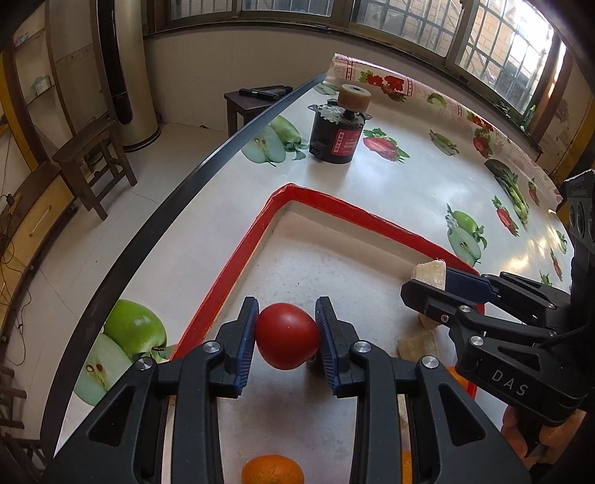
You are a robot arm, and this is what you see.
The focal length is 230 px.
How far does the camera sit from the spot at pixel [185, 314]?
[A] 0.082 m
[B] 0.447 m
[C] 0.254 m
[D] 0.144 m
D

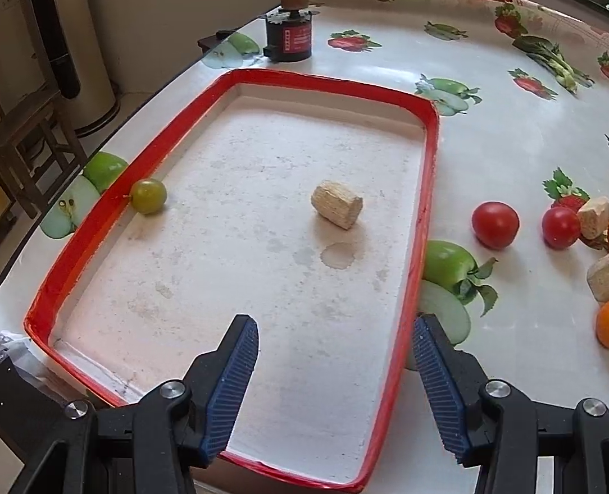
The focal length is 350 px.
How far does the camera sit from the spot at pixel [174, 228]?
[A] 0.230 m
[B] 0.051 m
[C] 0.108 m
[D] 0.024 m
A

